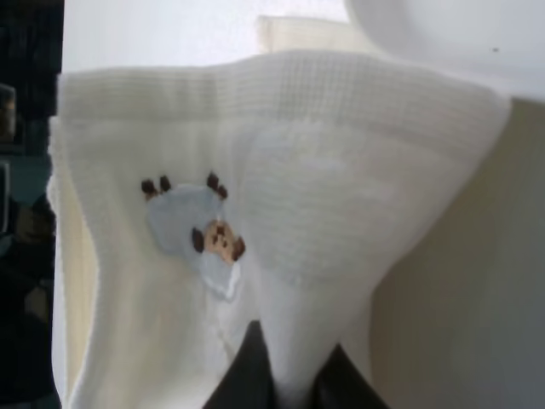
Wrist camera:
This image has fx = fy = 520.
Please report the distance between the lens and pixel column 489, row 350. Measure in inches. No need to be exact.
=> 4 inches, roughly.
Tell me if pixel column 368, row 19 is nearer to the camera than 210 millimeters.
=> yes
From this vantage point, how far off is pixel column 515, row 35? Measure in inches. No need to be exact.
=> 4 inches or so.
